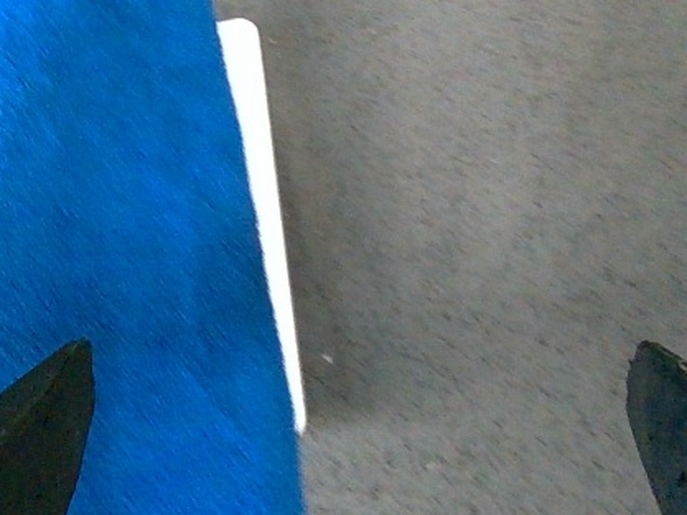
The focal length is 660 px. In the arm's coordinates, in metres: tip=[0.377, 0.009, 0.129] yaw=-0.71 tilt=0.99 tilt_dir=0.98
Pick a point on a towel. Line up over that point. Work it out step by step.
Towel: pixel (93, 219)
Going straight down, the gripper lands at: (395, 492)
Offset right in the image ≈ -0.072 m
Offset up in the image ≈ 0.054 m
Image right, in the arm's axes = (cos(yaw), sin(yaw)) = (cos(-0.71), sin(-0.71)) = (0.758, -0.652)
Image up, in the arm's axes = (-sin(yaw), cos(yaw)) = (0.652, 0.758)
Move = offset right × image right + offset up × image up = -0.072 × (0.758, -0.652) + 0.054 × (0.652, 0.758) = (-0.019, 0.088) m
Target = tip + move = (0.377, 0.009) + (-0.019, 0.088) = (0.358, 0.097) m
Distance to move = √((-0.019)² + 0.088²) = 0.090 m
Lined up to begin with (within 0.02 m)? 0.090 ≥ 0.02, so no
